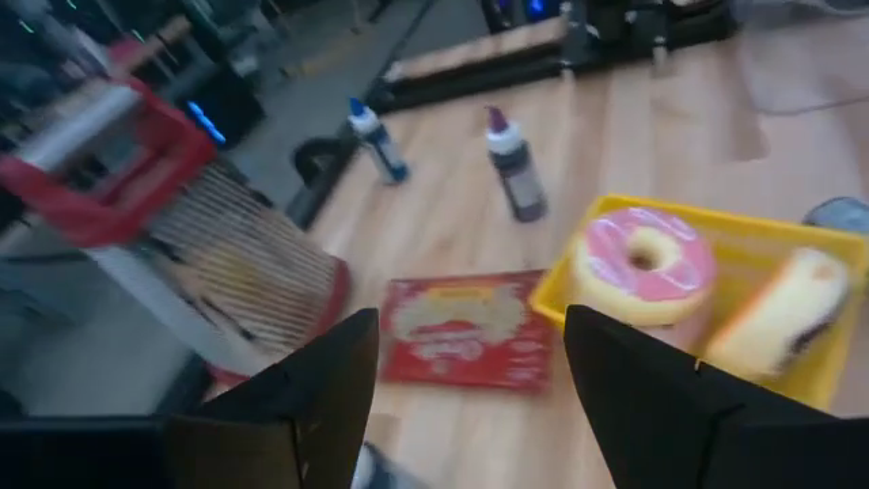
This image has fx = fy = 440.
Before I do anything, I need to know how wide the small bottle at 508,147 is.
roughly 3.1 cm
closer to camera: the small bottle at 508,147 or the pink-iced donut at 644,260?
the pink-iced donut
